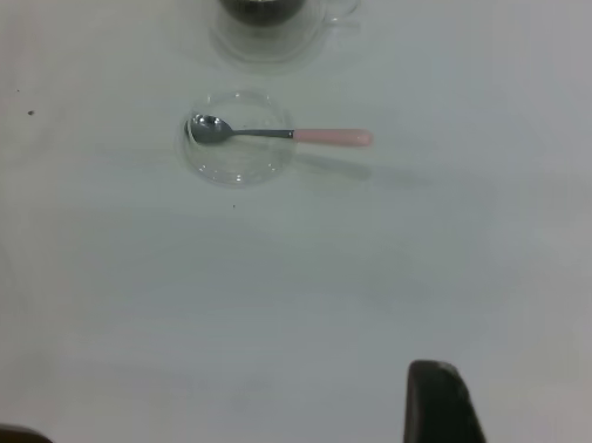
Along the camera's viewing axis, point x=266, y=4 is 0.53m out.
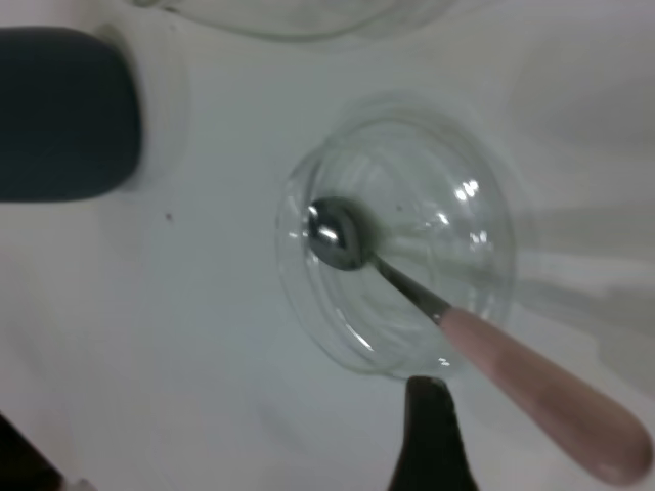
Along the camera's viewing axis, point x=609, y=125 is 0.16m out.
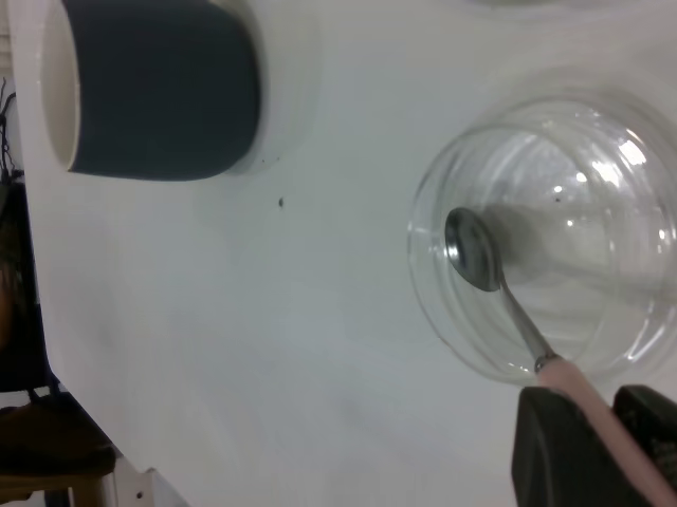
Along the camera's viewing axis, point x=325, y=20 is 0.28m out.
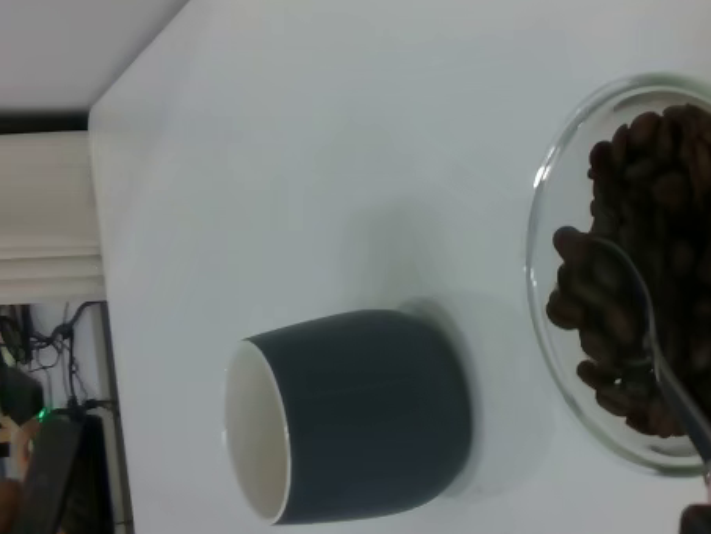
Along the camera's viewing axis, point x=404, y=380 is 0.39m out.
